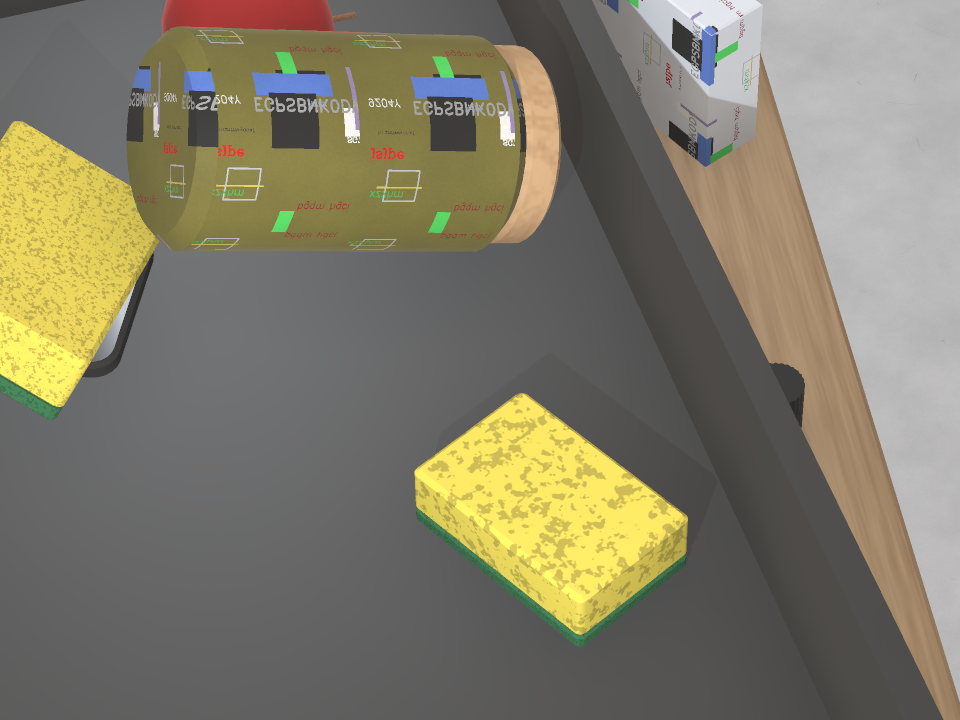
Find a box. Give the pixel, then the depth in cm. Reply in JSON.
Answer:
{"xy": [692, 67], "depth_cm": 146.3}

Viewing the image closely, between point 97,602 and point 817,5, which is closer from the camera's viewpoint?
point 97,602

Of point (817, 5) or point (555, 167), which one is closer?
point (555, 167)

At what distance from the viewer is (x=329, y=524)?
53.89 inches

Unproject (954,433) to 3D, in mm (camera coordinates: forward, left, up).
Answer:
(2212, -280, -43)

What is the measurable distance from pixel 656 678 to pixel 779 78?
114.2 centimetres

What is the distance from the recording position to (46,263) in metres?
1.37

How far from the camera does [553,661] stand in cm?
132.5

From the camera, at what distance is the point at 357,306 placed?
144.1 centimetres

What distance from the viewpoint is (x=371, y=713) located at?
1311 mm

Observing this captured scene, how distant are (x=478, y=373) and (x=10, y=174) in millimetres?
190

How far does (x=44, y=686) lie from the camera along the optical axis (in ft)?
4.33

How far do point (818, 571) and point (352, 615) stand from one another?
0.17m

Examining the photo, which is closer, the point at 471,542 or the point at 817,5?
the point at 471,542

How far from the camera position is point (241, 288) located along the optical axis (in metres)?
1.45

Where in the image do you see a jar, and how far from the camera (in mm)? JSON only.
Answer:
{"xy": [340, 141], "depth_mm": 1371}

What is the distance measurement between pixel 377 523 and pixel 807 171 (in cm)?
103.5

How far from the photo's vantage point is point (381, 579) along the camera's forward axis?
1.35 m

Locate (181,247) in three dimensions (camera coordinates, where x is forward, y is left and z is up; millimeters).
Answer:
(1381, 110, 41)
